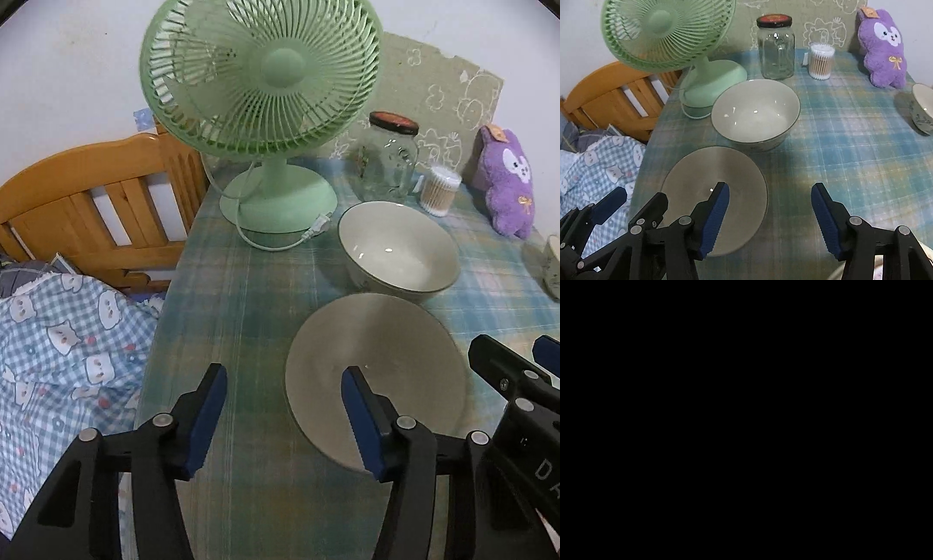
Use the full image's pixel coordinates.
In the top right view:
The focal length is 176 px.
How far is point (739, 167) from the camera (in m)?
0.196
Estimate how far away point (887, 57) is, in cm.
31.0
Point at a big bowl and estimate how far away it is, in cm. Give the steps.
Pixel: (755, 115)
Edge pixels: (733, 141), (779, 81)
Apparent size = √((779 − 733)² + (141 − 81)²) = 76 px
Actual size ≈ 11.9 cm
Depth = focal length × actual size / apparent size = 176 × 11.9 / 76 = 27.6 cm
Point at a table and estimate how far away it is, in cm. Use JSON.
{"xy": [856, 174], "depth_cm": 24.4}
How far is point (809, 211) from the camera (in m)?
0.221
